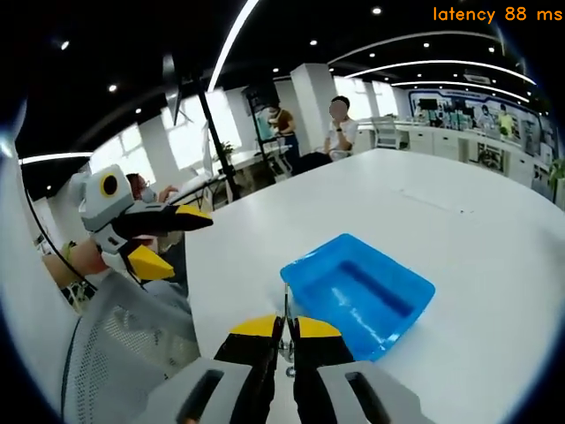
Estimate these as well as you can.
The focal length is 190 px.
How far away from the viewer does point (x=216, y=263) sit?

38.3 centimeters

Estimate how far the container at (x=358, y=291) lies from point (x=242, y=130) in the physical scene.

447.6 centimeters

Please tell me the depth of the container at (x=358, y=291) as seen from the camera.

23.6 centimeters

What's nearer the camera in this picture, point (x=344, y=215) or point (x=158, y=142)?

point (x=344, y=215)

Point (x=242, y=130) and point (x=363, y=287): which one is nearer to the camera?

point (x=363, y=287)

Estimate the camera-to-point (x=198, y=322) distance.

24.9 centimeters

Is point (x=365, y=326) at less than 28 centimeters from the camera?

yes

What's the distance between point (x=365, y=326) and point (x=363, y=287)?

6.4 centimeters

